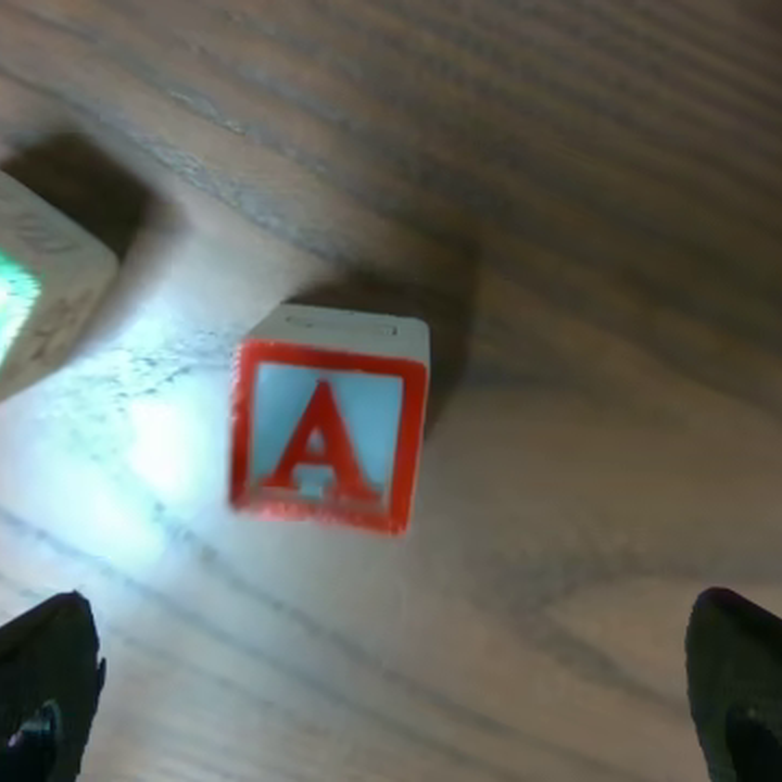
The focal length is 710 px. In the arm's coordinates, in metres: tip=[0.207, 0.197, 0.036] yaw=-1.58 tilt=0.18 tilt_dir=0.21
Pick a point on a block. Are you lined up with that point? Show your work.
Block: pixel (324, 437)
Going straight down, the gripper lands at: (392, 498)
Gap right in the image ≈ -0.009 m
Gap up in the image ≈ 0.025 m
Image right, in the arm's axes = (cos(yaw), sin(yaw)) = (cos(-1.58), sin(-1.58)) = (-0.009, -1.000)
Image up, in the arm's axes = (-sin(yaw), cos(yaw)) = (1.000, -0.009)
Move = gap right × image right + gap up × image up = -0.009 × (-0.009, -1.000) + 0.025 × (1.000, -0.009) = (0.025, 0.009) m
Goal = tip + move = (0.207, 0.197) + (0.025, 0.009) = (0.232, 0.206) m
Distance to move = √(0.025² + 0.009²) = 0.027 m
Lined up (within 0.02 m)? 0.027 ≥ 0.02, so no
